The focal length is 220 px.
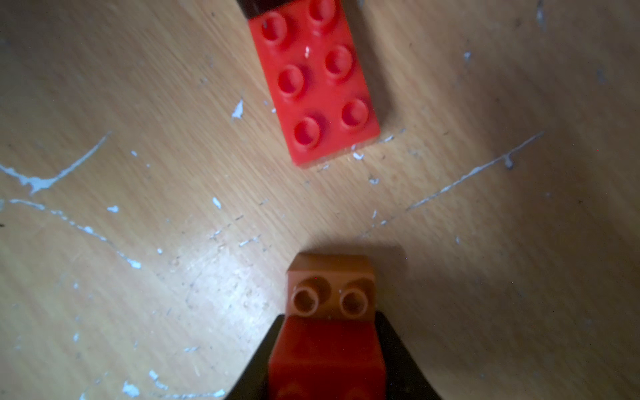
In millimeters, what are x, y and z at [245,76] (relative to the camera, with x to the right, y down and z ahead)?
(-33, -49, 96)

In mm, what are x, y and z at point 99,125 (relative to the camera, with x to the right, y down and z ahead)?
(-100, -30, 100)

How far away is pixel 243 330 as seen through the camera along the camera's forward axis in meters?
0.102

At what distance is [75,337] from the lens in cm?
10.6

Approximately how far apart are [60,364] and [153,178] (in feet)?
0.315

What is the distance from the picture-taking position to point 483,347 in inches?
3.81

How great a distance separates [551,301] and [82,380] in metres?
0.215

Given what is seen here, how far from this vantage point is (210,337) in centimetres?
10.3

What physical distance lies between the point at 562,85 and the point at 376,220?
0.295 ft

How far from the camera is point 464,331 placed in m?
0.097

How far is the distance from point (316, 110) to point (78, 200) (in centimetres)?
11.6

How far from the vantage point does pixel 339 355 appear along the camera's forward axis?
0.065m

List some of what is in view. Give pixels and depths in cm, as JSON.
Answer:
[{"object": "red brick", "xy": [327, 353], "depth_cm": 6.5}, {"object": "orange-brown brick", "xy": [328, 277], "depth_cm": 7.9}]

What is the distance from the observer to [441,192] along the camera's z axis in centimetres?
9.5

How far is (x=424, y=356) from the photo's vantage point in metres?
0.098
